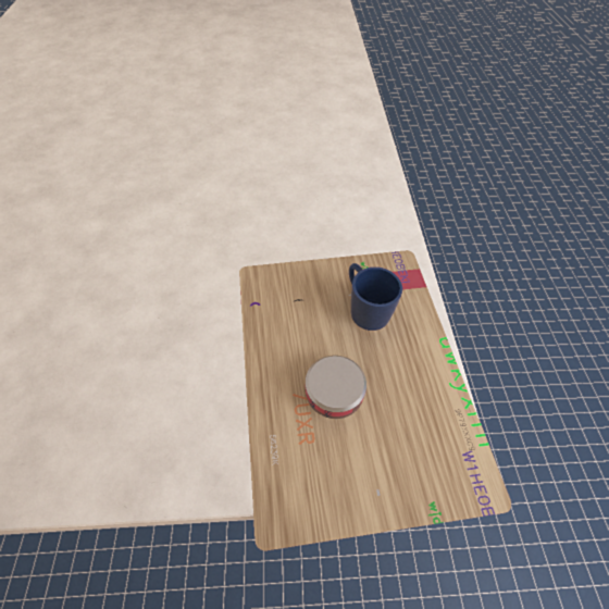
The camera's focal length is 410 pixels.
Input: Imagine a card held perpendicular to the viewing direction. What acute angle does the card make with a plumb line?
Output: Approximately 55°
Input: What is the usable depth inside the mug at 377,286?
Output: Approximately 0.07 metres
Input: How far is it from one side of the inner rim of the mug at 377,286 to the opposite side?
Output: Approximately 0.07 metres
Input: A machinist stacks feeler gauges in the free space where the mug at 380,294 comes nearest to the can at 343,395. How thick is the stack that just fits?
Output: Approximately 0.07 metres
